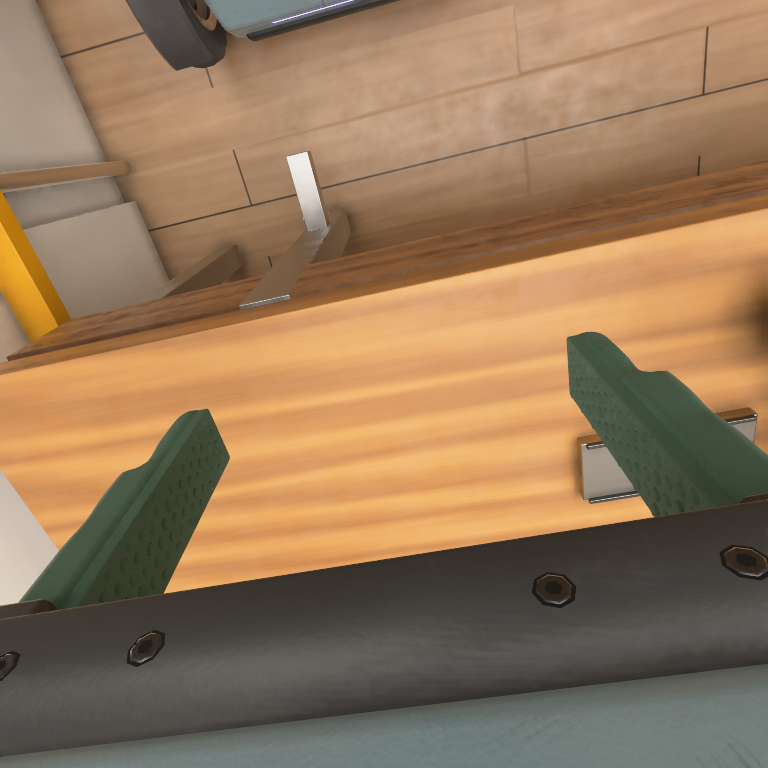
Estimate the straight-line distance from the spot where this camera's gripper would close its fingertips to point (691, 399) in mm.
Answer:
81

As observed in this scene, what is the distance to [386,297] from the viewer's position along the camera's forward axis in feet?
1.523

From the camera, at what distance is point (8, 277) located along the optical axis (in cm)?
70.9

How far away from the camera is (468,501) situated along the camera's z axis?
0.577 meters

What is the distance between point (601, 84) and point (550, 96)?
0.105m

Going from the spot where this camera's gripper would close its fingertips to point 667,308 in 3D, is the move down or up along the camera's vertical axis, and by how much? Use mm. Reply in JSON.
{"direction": "up", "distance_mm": 78}

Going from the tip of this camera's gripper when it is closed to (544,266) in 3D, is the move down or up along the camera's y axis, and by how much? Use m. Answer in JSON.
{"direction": "up", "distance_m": 0.114}

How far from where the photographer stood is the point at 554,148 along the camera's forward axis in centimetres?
106.9

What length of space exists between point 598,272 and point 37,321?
0.781 m

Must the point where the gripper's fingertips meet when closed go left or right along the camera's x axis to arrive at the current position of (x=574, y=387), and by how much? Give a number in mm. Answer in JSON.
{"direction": "right", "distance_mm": 55}

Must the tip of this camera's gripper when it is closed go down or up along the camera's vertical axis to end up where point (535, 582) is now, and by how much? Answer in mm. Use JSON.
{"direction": "down", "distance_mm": 18}

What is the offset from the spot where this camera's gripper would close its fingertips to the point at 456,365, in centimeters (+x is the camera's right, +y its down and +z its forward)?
(7.3, -2.4, 34.4)

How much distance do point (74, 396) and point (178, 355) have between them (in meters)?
0.130

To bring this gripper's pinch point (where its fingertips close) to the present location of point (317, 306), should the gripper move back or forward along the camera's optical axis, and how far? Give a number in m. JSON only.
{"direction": "forward", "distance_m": 0.317}

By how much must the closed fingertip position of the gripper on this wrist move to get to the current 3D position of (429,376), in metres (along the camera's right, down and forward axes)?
(0.046, -0.013, 0.350)

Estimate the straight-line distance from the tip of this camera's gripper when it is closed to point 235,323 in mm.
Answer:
364

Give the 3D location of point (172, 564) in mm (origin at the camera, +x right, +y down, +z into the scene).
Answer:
(-52, 45, 120)

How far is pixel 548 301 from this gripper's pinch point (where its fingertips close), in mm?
359

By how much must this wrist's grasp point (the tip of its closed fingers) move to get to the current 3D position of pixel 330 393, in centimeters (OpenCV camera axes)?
(-5.7, 0.5, 36.0)

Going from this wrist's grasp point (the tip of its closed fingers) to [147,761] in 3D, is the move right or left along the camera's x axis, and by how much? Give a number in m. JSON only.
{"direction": "left", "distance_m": 0.024}
